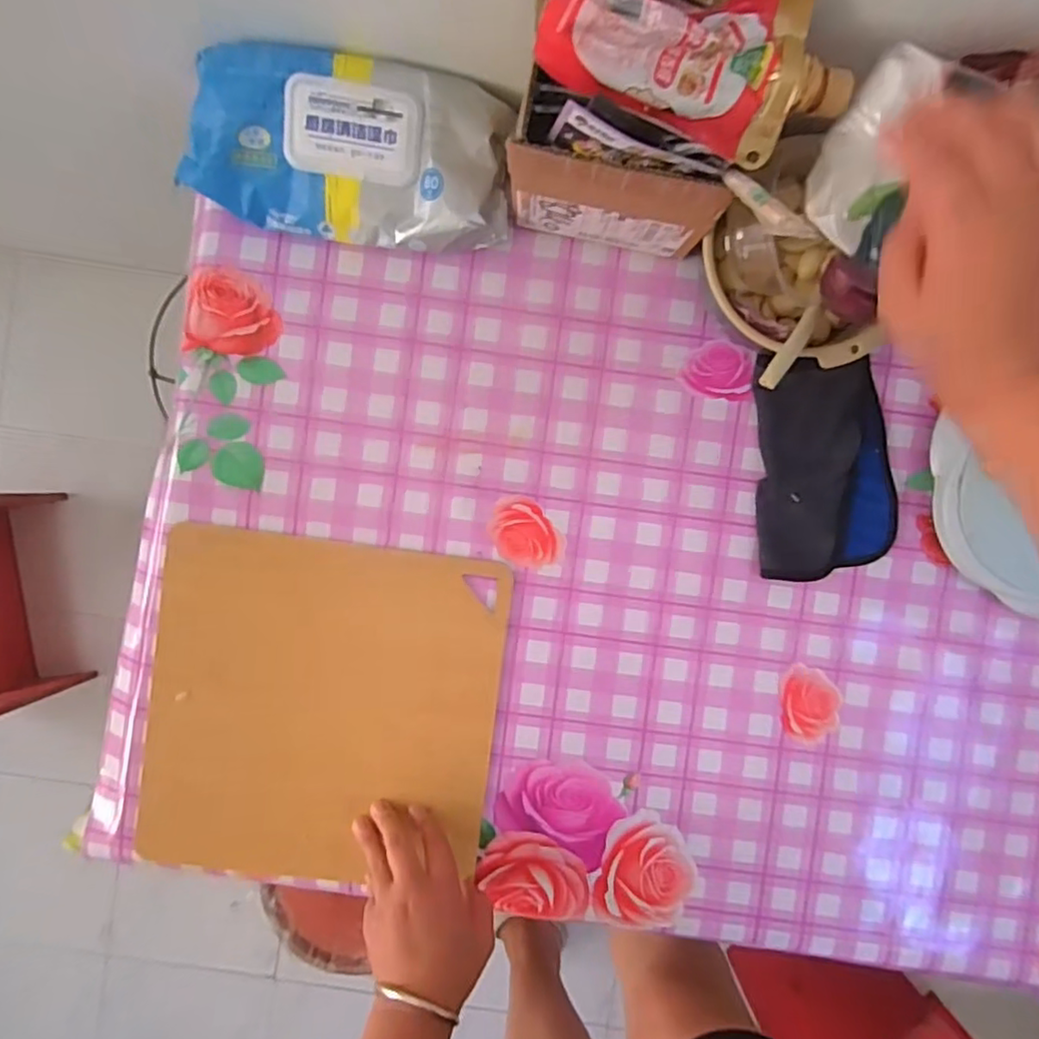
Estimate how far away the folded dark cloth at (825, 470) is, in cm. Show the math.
Opposite edges: (811, 360), (815, 581)
True size ≈ 18.9 cm
Apparent size = √((815 - 811)² + (581 - 360)²) = 221 px
Focal length ≈ 610 px
Depth = focal length × true size / apparent size = 610 × 18.9 / 221 = 52.2 cm
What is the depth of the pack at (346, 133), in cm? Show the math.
Opposite edges: (189, 119), (504, 175)
True size ≈ 25.1 cm
Apparent size = √((504 - 189)² + (175 - 119)²) = 320 px
Depth = focal length × true size / apparent size = 610 × 25.1 / 320 = 47.8 cm
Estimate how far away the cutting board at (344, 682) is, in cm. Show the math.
Opposite edges: (149, 691), (493, 734)
True size ≈ 30.0 cm
Apparent size = √((493 - 149)² + (734 - 691)²) = 347 px
Depth = focal length × true size / apparent size = 610 × 30.0 / 347 = 52.7 cm
